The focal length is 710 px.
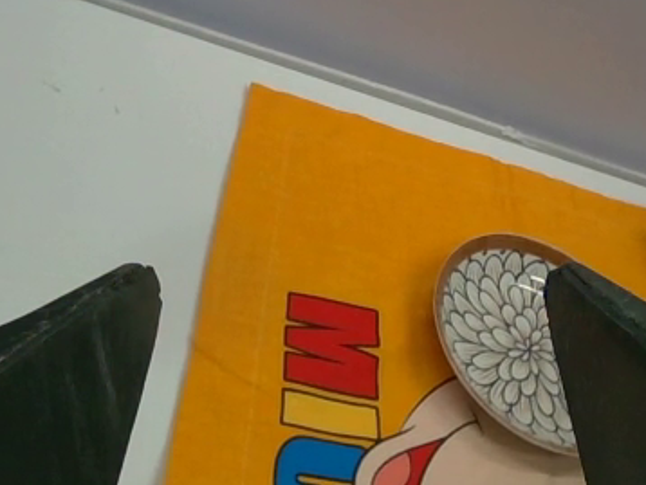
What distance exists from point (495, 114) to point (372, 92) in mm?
152

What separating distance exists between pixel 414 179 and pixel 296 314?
211mm

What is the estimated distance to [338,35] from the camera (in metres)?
0.738

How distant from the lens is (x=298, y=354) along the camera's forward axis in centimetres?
51.9

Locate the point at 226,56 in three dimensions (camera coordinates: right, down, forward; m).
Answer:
(-0.096, -0.187, 0.707)

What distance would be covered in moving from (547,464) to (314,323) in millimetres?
206

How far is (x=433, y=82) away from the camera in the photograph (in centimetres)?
77.4

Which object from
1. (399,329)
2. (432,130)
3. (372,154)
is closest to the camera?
(399,329)

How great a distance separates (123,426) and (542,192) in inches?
26.22

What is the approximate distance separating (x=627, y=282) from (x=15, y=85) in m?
0.592

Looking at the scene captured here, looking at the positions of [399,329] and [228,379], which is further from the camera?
[399,329]

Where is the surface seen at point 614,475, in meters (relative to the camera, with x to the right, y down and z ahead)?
(0.046, 0.037, 0.110)

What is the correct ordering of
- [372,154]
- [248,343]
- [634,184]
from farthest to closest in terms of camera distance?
[634,184] → [372,154] → [248,343]

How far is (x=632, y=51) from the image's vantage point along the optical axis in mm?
724

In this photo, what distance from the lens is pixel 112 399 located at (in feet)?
0.426

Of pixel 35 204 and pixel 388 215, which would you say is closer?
pixel 35 204

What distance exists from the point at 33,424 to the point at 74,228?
1.462 feet

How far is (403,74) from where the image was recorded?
0.771 meters

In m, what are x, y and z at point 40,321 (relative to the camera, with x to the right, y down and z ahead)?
(-0.043, 0.012, 0.112)

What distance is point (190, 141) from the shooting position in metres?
0.616

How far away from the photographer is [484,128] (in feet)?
2.599

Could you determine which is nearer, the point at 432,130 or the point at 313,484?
the point at 313,484

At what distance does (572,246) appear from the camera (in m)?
0.700
